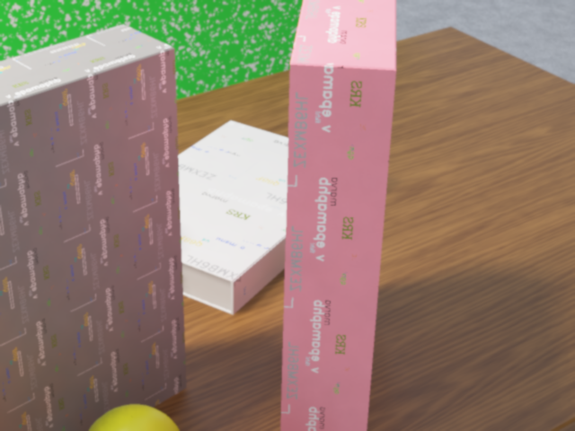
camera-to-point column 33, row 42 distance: 1230 mm.
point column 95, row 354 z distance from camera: 708 mm.
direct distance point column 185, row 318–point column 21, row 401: 209 mm.
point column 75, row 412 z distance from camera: 716 mm.
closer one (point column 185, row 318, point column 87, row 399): Point column 87, row 399.
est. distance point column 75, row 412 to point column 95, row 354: 44 mm.
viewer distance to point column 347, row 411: 671 mm.
